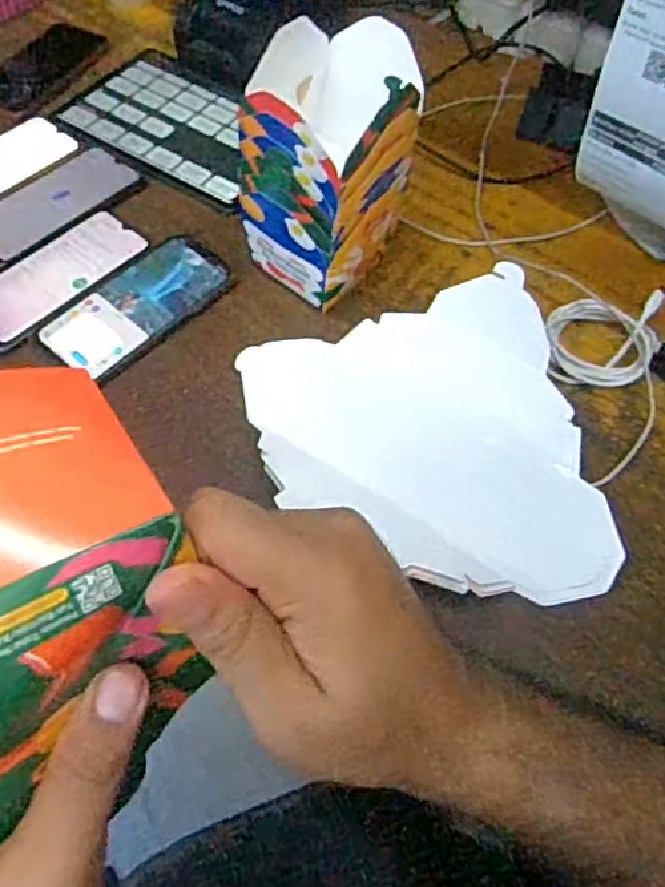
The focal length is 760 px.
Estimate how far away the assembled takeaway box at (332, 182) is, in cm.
62.4
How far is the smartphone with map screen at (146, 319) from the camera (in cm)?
66.3
